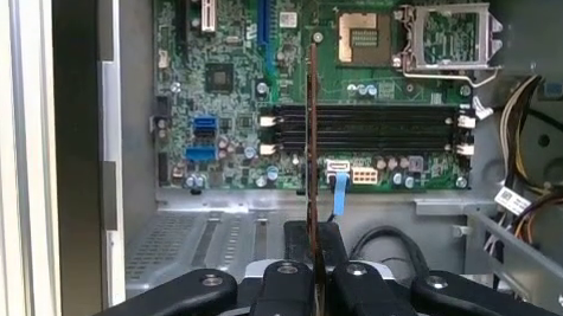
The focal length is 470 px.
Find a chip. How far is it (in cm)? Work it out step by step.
Pixel: (221, 73)
Edge pixels: (219, 63), (219, 92)
Size in pixels = 92 − 63 = 29 px
Actual size ≈ 2.3 cm
Distance = focal length × actual size / size in pixels = 470 × 2.3 / 29 = 37.3 cm
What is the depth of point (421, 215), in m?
0.385
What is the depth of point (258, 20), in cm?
34.7
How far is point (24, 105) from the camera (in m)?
0.372
